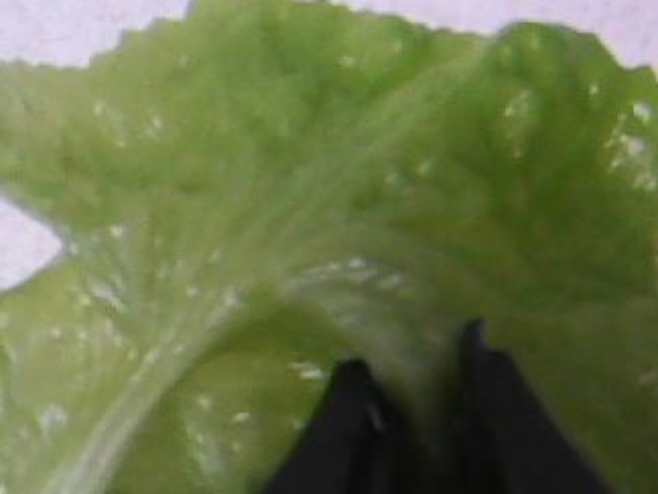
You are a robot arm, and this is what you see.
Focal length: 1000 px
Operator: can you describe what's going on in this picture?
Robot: a big, shiny green leaf with pale veins and a ruffled edge fills most of the view, lying on a pale pinkish-white surface. two dark gripper fingers reach in from the bottom. the image is a bit blurry.
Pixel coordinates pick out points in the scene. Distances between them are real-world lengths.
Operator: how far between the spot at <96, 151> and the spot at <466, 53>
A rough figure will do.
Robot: 0.06 m
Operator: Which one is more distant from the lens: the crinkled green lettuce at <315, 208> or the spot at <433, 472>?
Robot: the crinkled green lettuce at <315, 208>
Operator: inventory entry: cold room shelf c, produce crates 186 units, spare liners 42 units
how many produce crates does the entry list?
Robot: 186 units
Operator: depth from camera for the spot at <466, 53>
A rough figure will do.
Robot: 0.15 m
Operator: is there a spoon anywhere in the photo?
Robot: no, there's no spoon in view.
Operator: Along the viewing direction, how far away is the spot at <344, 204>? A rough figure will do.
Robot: 0.13 m
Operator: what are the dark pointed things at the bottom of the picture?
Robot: those look like the two fingers of the gripper.
